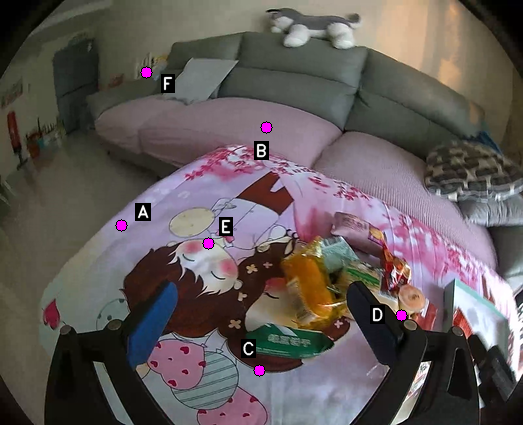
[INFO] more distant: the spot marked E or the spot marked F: the spot marked F
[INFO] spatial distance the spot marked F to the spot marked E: 2029 mm
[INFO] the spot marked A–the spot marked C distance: 277 mm
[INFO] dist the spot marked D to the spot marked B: 638 mm
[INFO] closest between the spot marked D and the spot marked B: the spot marked D
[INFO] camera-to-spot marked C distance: 164 mm
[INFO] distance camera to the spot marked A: 259 mm
